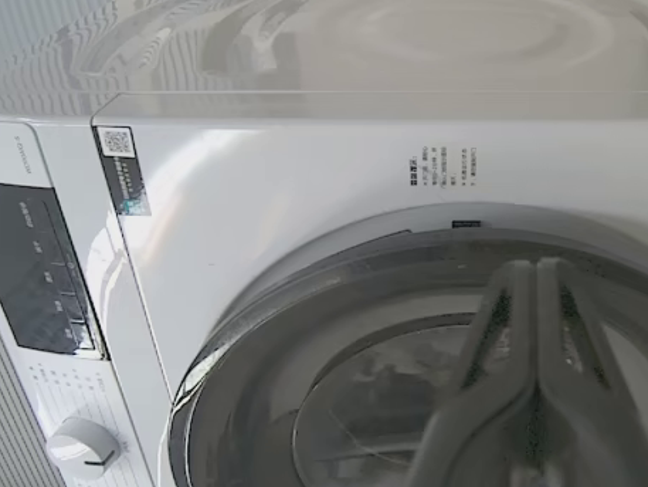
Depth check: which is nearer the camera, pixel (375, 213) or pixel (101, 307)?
Pixel (375, 213)

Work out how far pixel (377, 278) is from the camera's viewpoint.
419 mm

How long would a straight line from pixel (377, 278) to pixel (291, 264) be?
60 mm

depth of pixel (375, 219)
439 mm

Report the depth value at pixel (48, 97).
471 mm

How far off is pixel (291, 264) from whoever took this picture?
451 mm

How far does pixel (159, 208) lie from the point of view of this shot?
471 mm

